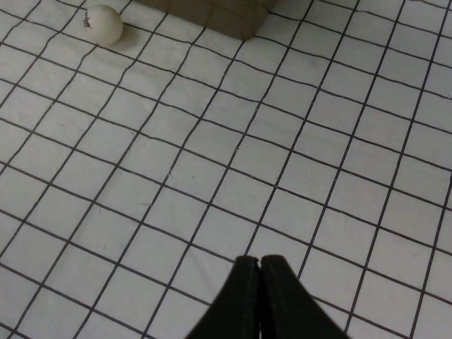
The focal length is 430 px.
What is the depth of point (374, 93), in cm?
43.6
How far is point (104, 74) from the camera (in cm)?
44.9
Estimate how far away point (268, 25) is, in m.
0.477
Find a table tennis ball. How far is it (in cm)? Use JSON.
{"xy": [103, 24], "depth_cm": 44.1}
